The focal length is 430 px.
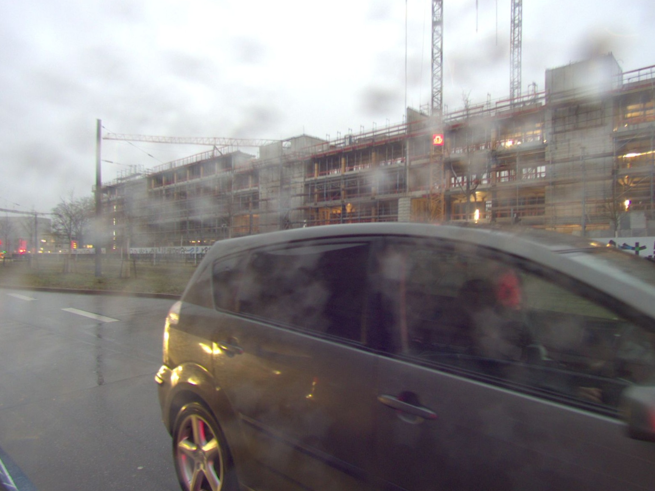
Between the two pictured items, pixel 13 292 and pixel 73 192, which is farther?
pixel 73 192

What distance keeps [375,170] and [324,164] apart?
40.4 feet

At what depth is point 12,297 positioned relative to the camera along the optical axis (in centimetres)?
1418

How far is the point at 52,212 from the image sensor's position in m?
29.9

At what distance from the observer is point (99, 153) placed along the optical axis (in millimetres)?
27546

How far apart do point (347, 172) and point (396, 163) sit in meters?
7.18

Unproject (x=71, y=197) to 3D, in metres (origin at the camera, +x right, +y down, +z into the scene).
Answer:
(-18.12, -3.28, 30.73)

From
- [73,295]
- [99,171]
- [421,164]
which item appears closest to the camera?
[73,295]

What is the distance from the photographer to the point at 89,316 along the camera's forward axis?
9618 millimetres

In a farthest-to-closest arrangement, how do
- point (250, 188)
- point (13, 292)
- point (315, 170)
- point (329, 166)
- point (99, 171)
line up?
point (250, 188), point (329, 166), point (315, 170), point (99, 171), point (13, 292)

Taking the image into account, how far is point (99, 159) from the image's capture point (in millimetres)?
27517

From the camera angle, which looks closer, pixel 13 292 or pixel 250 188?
pixel 13 292

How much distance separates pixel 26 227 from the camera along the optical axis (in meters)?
37.1

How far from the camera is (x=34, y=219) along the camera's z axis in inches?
1486

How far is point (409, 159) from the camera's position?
2087 inches

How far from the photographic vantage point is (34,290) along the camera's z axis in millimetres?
15857

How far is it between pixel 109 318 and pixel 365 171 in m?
50.5

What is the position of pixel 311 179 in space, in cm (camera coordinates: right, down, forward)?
(-239, -967, 6478)

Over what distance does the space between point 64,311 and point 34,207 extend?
33.3 meters

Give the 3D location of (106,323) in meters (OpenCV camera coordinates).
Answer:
(-4.45, 1.53, 8.73)

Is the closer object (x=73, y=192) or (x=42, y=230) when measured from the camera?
(x=73, y=192)

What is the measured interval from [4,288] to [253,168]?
2236 inches

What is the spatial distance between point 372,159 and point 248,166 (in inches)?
1103
